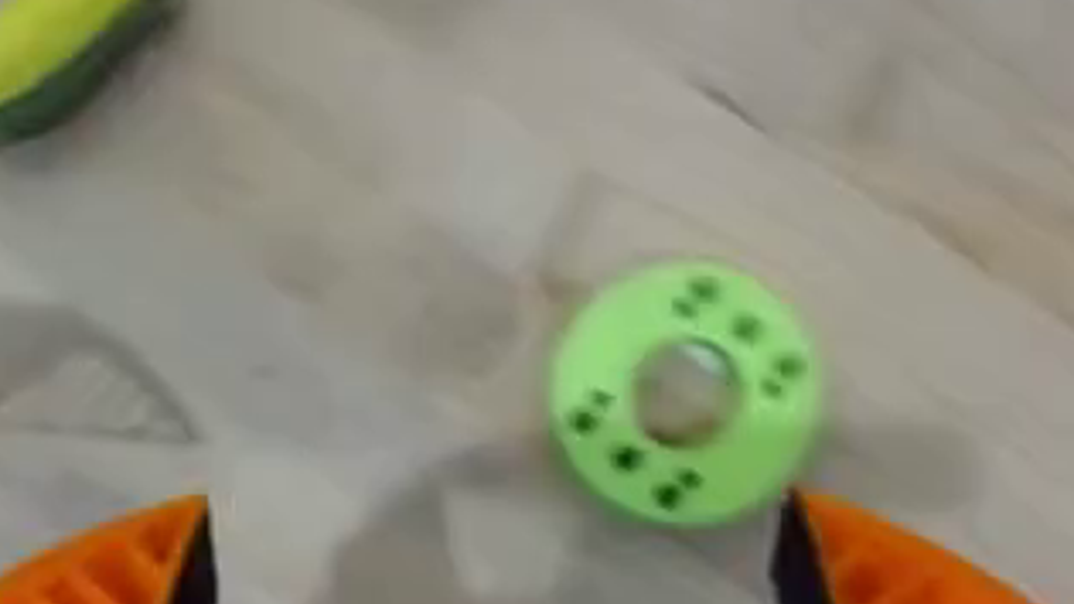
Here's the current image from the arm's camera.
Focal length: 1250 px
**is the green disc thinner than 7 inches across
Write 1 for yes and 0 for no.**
1

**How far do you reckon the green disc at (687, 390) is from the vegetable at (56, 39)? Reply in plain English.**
The segment joining the green disc and the vegetable has a length of 9.4 inches.

